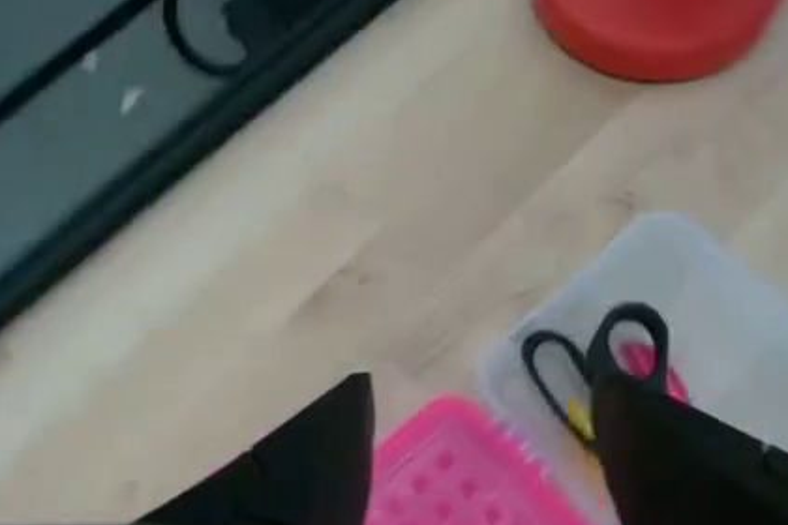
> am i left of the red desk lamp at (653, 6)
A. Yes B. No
A. Yes
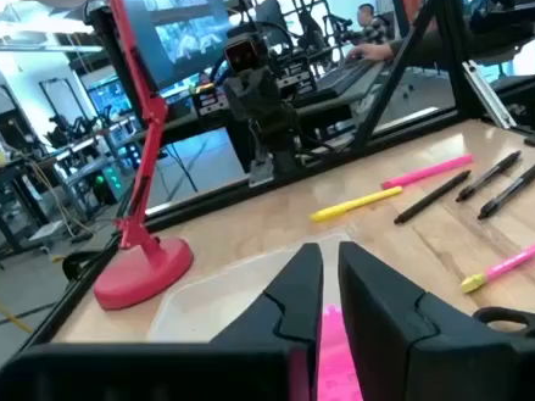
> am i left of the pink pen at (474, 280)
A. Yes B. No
A. Yes
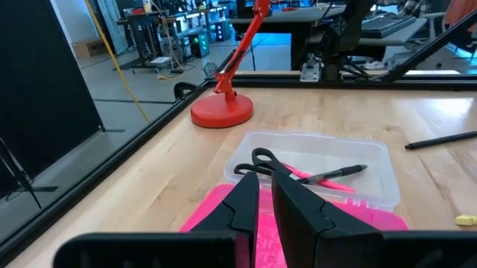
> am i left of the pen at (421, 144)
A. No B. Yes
B. Yes
